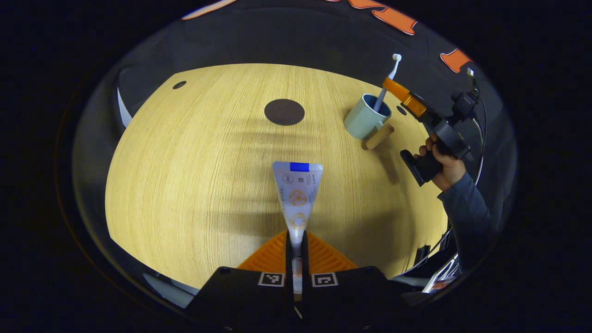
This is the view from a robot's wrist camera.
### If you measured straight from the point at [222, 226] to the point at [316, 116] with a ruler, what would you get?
The estimated distance from the point at [316, 116] to the point at [222, 226] is 320 mm.

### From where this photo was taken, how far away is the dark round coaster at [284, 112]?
Looking through the camera, the dark round coaster at [284, 112] is about 312 mm away.

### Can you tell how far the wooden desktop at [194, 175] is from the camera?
In camera coordinates, the wooden desktop at [194, 175] has a depth of 231 mm.

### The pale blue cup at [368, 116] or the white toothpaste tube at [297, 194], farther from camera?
Comparing how far the pale blue cup at [368, 116] and the white toothpaste tube at [297, 194] are from the camera, the farther is the pale blue cup.

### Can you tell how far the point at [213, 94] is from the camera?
The photo places the point at [213, 94] at a depth of 310 mm.

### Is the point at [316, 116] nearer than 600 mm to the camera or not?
yes

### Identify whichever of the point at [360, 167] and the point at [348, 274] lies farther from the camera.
Of the point at [360, 167] and the point at [348, 274], the one sitting further away is the point at [360, 167].

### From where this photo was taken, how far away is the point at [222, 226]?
The distance between the lens and the point at [222, 226] is 209 mm.

